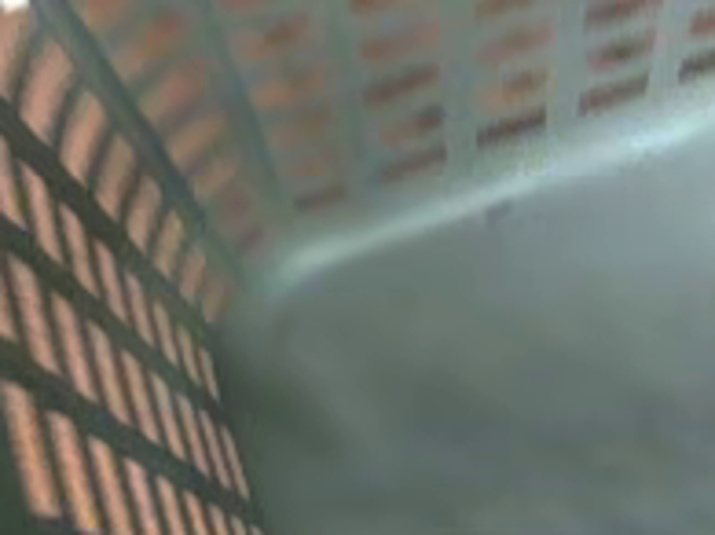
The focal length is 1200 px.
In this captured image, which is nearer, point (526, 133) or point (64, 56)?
point (64, 56)

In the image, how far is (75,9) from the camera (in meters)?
0.28

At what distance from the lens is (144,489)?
0.875 feet

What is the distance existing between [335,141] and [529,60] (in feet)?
0.21

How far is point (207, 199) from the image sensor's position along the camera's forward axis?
0.38m

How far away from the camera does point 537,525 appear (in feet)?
1.28

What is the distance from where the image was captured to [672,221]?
42.7 centimetres

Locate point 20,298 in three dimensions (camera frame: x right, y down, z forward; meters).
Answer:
(-0.067, 0.006, 0.231)

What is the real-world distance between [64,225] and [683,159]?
0.24 meters

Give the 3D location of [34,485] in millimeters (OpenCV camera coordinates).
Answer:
(-57, 38, 201)

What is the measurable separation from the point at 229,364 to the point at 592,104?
0.497 feet

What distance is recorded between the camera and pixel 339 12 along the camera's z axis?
0.34 m

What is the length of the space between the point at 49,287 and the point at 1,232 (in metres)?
0.02

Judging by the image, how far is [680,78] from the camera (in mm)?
422

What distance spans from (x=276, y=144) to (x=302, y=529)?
0.411 ft

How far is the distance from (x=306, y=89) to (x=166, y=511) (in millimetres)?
142

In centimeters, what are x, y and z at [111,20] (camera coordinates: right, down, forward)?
(-6.1, -6.0, 29.3)

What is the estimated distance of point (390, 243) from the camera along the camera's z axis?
0.43 m

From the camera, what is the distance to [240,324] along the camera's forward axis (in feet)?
1.34
